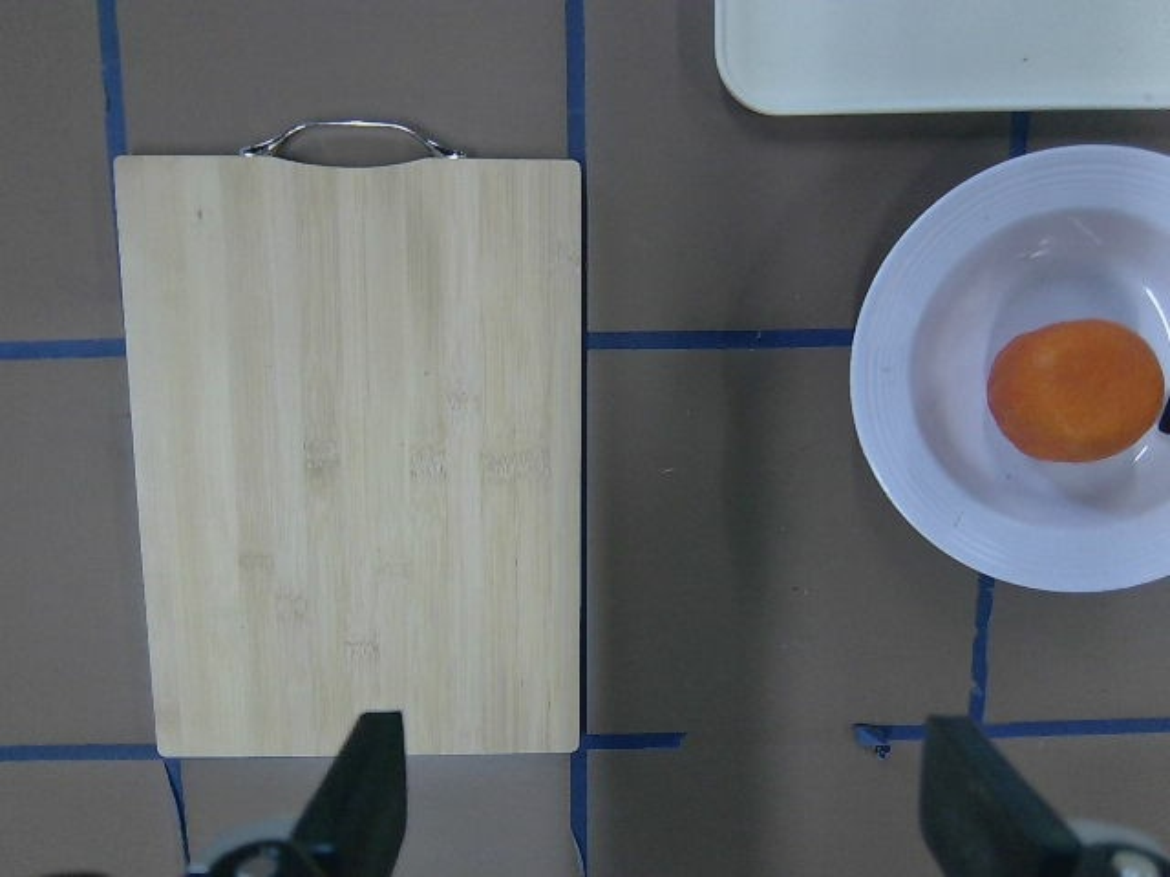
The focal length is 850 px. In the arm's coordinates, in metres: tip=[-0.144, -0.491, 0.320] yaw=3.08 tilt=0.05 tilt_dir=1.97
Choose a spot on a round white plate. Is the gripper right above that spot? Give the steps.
Round white plate: pixel (1053, 236)
Going straight down, the gripper lands at: (598, 454)
Offset right in the picture ≈ 0.242 m
Offset up in the picture ≈ 0.118 m
Picture right, in the arm's axes = (cos(yaw), sin(yaw)) = (cos(3.08), sin(3.08)) = (-0.998, 0.062)
Picture up, in the arm's axes = (-sin(yaw), cos(yaw)) = (-0.062, -0.998)
Move = offset right × picture right + offset up × picture up = 0.242 × (-0.998, 0.062) + 0.118 × (-0.062, -0.998) = (-0.249, -0.103) m
Target = tip + move = (-0.144, -0.491) + (-0.249, -0.103) = (-0.393, -0.594) m
Length of the move = √((-0.249)² + (-0.103)²) = 0.269 m
Lined up (within 0.02 m)? 0.269 ≥ 0.02, so no
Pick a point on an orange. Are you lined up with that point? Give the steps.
Orange: pixel (1074, 388)
Going straight down, the gripper lands at: (598, 454)
Offset right in the picture ≈ 0.241 m
Offset up in the picture ≈ 0.040 m
Picture right, in the arm's axes = (cos(yaw), sin(yaw)) = (cos(3.08), sin(3.08)) = (-0.998, 0.062)
Picture up, in the arm's axes = (-sin(yaw), cos(yaw)) = (-0.062, -0.998)
Move = offset right × picture right + offset up × picture up = 0.241 × (-0.998, 0.062) + 0.040 × (-0.062, -0.998) = (-0.243, -0.025) m
Target = tip + move = (-0.144, -0.491) + (-0.243, -0.025) = (-0.387, -0.516) m
Length of the move = √((-0.243)² + (-0.025)²) = 0.244 m
Lined up (within 0.02 m)? 0.244 ≥ 0.02, so no
